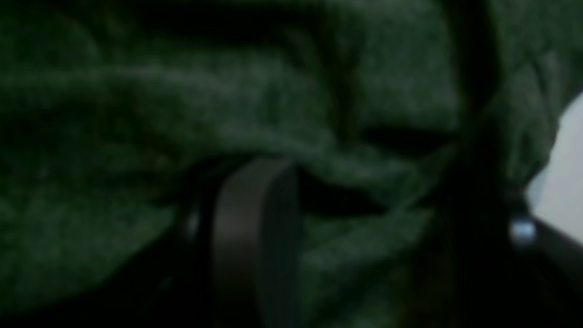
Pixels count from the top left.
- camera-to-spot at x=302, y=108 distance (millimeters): 117
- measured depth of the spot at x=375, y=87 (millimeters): 112
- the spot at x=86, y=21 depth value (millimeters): 120
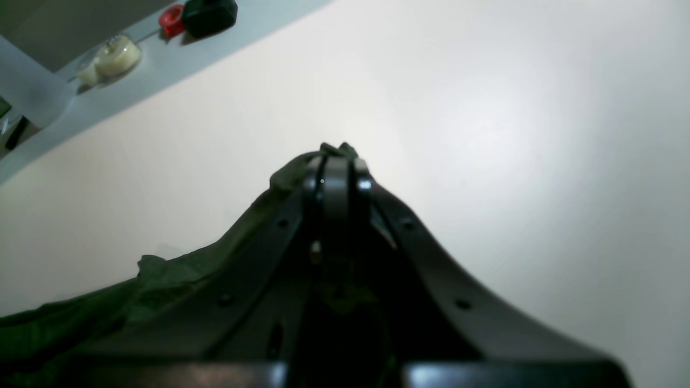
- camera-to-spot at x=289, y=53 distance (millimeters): 350
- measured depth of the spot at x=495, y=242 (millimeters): 192
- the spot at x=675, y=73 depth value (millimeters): 217
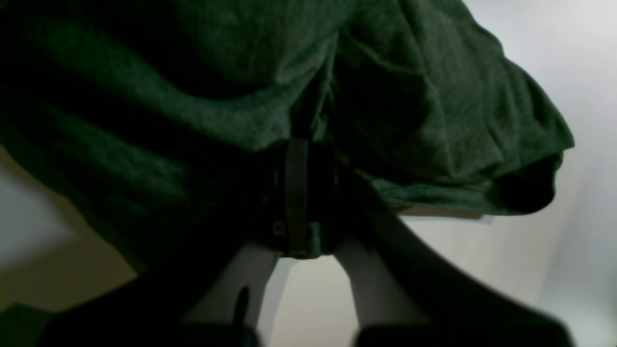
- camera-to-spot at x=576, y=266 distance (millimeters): 256
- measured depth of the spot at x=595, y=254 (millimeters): 270
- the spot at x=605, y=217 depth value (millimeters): 265
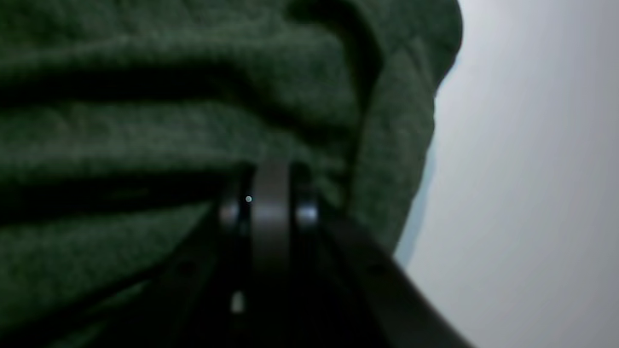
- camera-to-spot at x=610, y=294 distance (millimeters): 120
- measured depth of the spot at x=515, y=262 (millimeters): 119
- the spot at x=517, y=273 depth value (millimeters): 119
